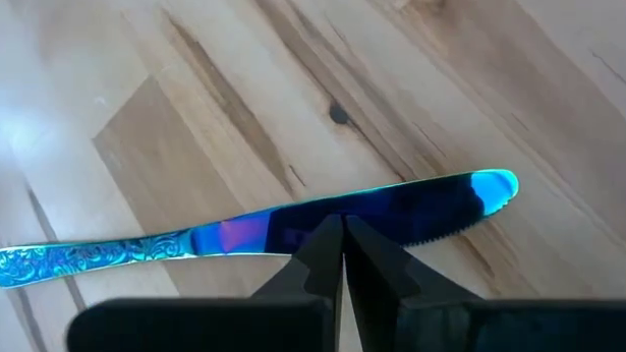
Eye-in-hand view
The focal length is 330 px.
### Need depth of the knife at (264, 234) from the camera. Answer in cm.
11.8 centimetres.

### How far does the spot at pixel (340, 189) lie from the point of view of this shot? Answer in cm.
11.5 centimetres.

### Between the spot at pixel (392, 207) and the spot at pixel (125, 222), what's closest to the camera?
Looks like the spot at pixel (392, 207).

### What distance separates the spot at pixel (105, 235) from the camera? Answer in cm.
Its depth is about 14.7 centimetres.

